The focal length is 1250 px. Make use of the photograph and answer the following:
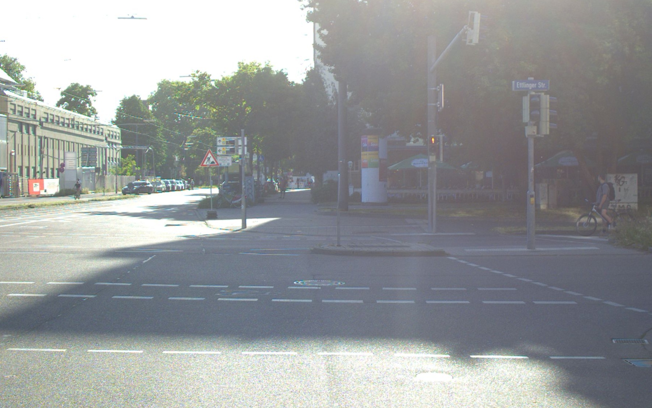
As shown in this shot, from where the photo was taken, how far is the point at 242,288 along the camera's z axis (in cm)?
1805

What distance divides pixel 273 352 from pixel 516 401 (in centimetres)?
303

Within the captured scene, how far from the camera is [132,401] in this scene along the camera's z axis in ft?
29.4

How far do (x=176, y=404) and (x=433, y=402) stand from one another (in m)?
1.87

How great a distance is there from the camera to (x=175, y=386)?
31.3ft

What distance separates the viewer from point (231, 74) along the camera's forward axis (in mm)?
78464

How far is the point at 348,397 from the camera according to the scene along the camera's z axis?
30.1ft

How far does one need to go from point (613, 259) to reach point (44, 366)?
48.6ft

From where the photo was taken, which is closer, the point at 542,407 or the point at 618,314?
the point at 542,407

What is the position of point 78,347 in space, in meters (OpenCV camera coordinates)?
(-2.31, 1.32, 11.69)

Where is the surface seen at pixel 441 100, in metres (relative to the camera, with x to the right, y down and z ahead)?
(3.73, -3.31, 40.55)

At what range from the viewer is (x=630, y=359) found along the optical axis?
11.6 m

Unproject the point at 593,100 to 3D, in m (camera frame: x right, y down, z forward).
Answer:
(9.56, -3.67, 44.78)

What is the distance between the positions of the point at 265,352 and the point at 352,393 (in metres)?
2.20

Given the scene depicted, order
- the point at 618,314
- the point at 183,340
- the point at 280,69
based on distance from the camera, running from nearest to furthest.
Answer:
the point at 183,340 < the point at 618,314 < the point at 280,69

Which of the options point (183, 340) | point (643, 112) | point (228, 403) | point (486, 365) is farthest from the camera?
point (643, 112)

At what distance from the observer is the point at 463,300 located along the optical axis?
16.8 meters

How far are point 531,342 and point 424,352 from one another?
4.40ft

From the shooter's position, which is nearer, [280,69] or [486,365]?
[486,365]

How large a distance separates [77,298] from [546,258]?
10441mm

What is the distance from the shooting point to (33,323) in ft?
44.4

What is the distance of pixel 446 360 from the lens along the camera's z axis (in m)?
11.3

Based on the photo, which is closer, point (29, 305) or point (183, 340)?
point (183, 340)
